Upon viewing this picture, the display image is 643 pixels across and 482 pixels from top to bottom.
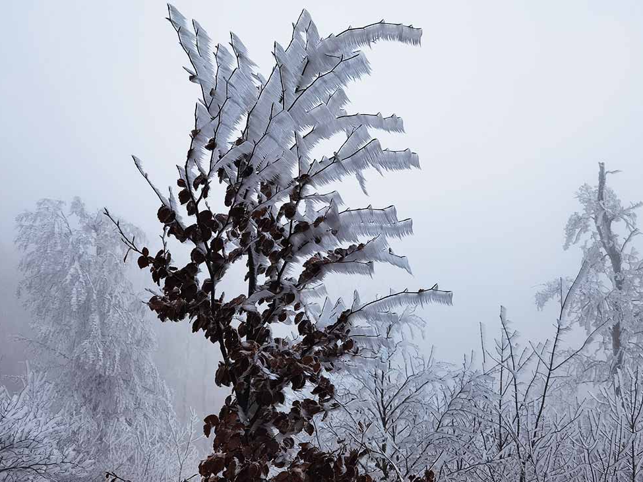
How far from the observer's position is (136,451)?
10.1m

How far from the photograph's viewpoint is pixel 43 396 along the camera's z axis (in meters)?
7.89

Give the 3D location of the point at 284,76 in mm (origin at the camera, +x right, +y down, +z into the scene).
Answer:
(-146, -656, 1719)

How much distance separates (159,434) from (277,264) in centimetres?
1098

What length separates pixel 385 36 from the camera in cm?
182

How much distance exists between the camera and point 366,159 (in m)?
1.91

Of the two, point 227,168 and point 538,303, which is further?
point 538,303

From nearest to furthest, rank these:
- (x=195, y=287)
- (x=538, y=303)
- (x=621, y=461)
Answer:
(x=195, y=287) → (x=621, y=461) → (x=538, y=303)

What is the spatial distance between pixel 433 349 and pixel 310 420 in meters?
2.87

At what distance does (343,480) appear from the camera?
6.05 feet

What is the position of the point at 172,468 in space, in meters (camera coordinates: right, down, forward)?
(-3.92, 5.99, 11.52)

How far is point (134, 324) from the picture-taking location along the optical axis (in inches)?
431

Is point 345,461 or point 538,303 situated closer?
point 345,461

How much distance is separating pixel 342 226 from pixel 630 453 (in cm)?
350

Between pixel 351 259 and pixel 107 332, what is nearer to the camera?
pixel 351 259

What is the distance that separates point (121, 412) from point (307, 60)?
1098 centimetres

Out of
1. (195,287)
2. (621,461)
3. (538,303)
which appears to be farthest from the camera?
(538,303)

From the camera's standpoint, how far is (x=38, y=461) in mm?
6509

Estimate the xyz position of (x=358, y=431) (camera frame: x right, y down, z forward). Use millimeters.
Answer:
(255, 1307, 2945)

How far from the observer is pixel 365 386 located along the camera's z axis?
3823 mm

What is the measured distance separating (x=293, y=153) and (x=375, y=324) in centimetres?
97

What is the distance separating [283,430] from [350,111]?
1.52 meters

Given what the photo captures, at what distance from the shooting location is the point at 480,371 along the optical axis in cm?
362
